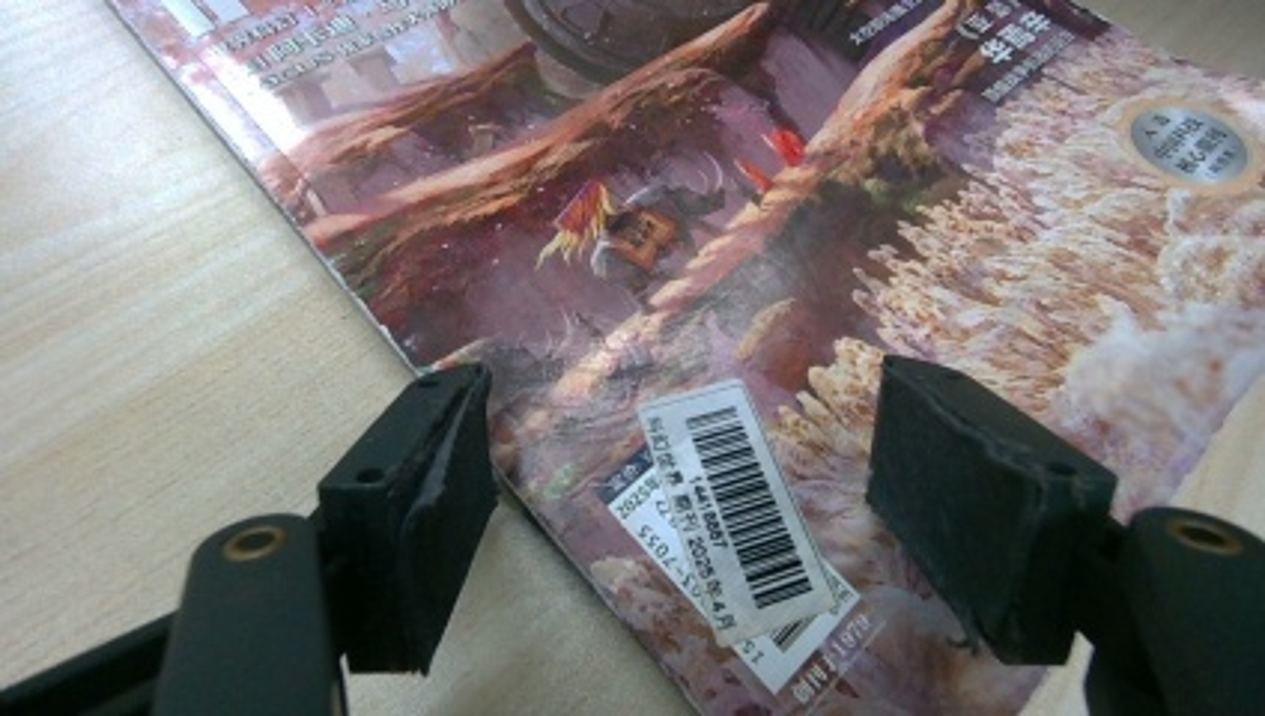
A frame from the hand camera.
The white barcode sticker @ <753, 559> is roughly 0.8 inches across.
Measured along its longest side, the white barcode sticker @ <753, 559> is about 1.6 inches.
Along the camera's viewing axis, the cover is 5.3 inches out.
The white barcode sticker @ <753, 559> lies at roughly 4.1 inches from the camera.
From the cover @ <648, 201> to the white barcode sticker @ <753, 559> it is 2.9 inches.
